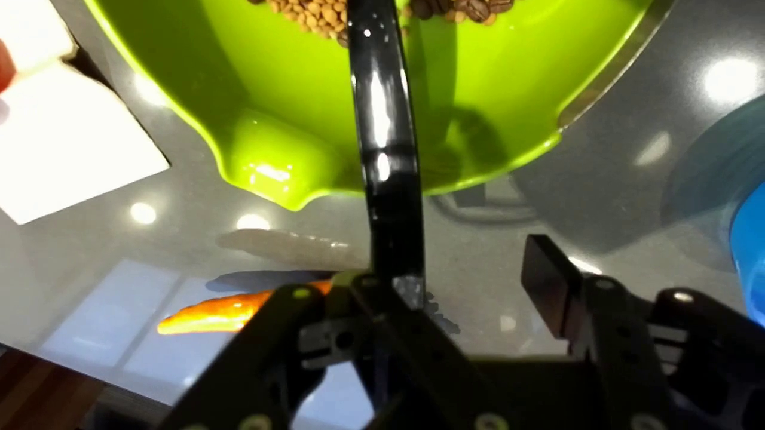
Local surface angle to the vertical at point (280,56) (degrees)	24°
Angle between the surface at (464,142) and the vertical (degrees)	10°
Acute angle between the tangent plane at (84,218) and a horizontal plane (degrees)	0°
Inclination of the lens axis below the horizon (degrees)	52°
